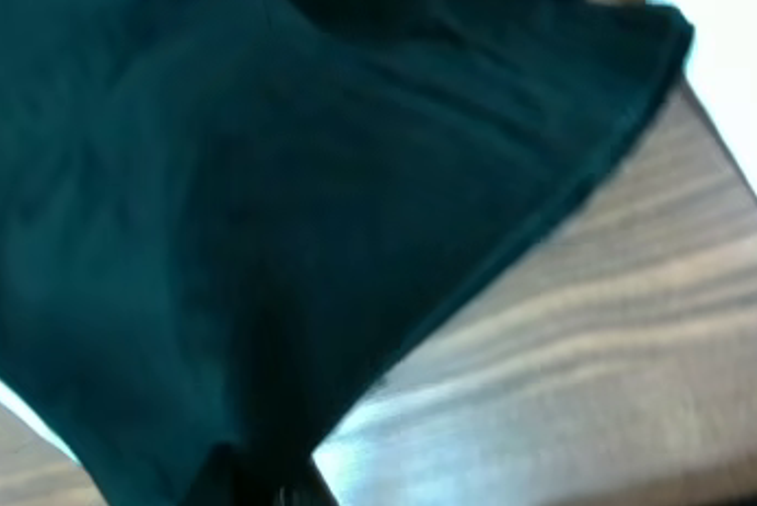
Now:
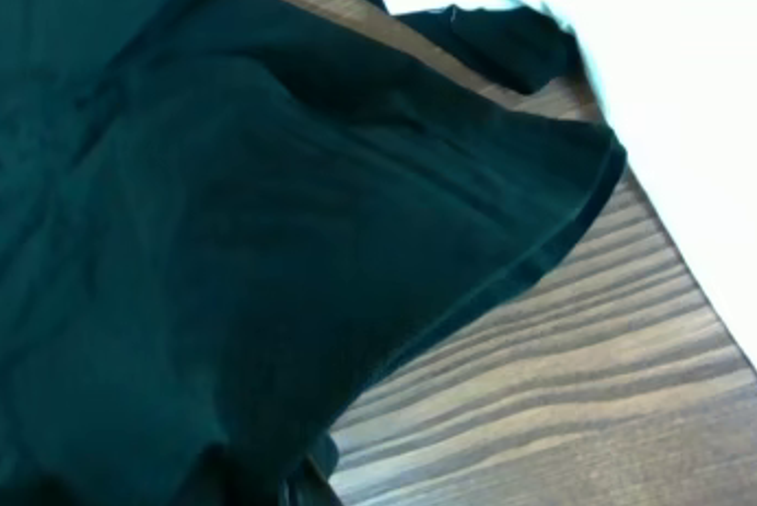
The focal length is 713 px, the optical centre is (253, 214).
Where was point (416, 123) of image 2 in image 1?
[452, 43]
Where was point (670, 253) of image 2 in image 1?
[731, 172]
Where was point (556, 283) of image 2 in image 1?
[605, 209]
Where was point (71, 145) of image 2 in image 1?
[104, 81]
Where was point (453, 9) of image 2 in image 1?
out of view
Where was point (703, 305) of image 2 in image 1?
out of view
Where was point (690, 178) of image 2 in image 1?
[754, 90]
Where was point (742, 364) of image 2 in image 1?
out of view
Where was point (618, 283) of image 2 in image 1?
[671, 206]
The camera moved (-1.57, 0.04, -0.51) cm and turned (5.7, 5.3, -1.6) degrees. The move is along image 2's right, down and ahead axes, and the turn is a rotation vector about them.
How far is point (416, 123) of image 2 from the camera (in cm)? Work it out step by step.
Match in image 1: (452, 43)
Lens distortion: small
Corrected for the turn = (452, 43) rotated by (-5.7, -5.3, 1.6) degrees = (383, 124)
Shift in x = 383 − 416 = -33 px
Pixels from centre = 383 − 253 = 130 px
Depth = (focal length × move right − pixels from centre × move ahead) ÷ shift = (713 × (-1.57) − 130 × (-0.51)) ÷ (-33) = (-1119.41 − (-66.3)) ÷ (-33) = -1053.11 ÷ (-33) = 31.9 cm
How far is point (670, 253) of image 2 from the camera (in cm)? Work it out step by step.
Match in image 1: (731, 172)
Lens distortion: small
Corrected for the turn = (731, 172) rotated by (-5.7, -5.3, 1.6) degrees = (641, 255)
Shift in x = 641 − 670 = -29 px
Pixels from centre = 641 − 253 = 388 px
Depth = (focal length × move right − pixels from centre × move ahead) ÷ shift = (713 × (-1.57) − 388 × (-0.51)) ÷ (-29) = (-1119.41 − (-197.88)) ÷ (-29) = -921.53 ÷ (-29) = 31.8 cm
